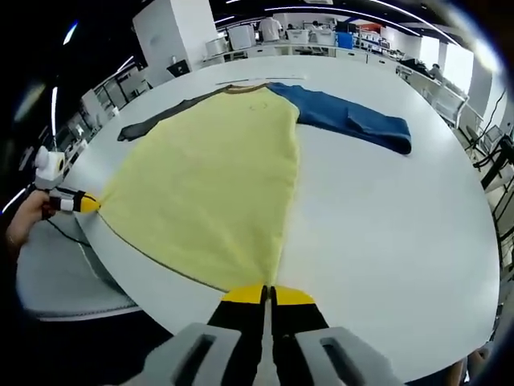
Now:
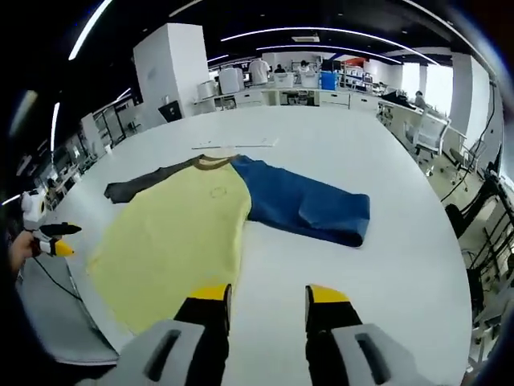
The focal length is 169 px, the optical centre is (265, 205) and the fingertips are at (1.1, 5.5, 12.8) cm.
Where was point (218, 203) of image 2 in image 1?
[261, 113]
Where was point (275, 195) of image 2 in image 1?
[320, 107]
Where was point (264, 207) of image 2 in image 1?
[313, 114]
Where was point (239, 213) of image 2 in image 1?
[288, 117]
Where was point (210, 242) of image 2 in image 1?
[259, 140]
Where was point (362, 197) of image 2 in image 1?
[401, 120]
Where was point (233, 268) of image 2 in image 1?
[293, 156]
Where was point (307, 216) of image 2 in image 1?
[358, 122]
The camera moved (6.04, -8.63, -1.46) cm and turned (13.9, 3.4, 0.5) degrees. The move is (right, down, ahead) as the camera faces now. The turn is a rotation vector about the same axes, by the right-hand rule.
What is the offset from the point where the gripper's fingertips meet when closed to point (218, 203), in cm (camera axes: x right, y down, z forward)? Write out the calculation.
Match in image 1: (261, 113)
Lens distortion: too large to triangulate
Estimated depth ≈ 29.6 cm
Right of the camera ≈ -8.3 cm
Down from the camera ≈ -0.5 cm
From the fingertips = (right, down, depth) − fingertips = (-8.3, -0.5, 29.6) − (1.1, 5.5, 12.8) = (-9.4, -6.0, 16.8) cm
If I closed now, would that point be between the fingertips? no
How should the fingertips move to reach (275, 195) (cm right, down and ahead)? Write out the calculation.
Match in image 1: (320, 107)
Lens distortion: too large to triangulate
Estimated depth ≈ 29.5 cm
Right of the camera ≈ 1.7 cm
Down from the camera ≈ -1.9 cm
From the fingertips = (right, down, depth) − fingertips = (1.7, -1.9, 29.5) − (1.1, 5.5, 12.8) = (0.6, -7.4, 16.7) cm
If I closed now, would that point be between the fingertips? no
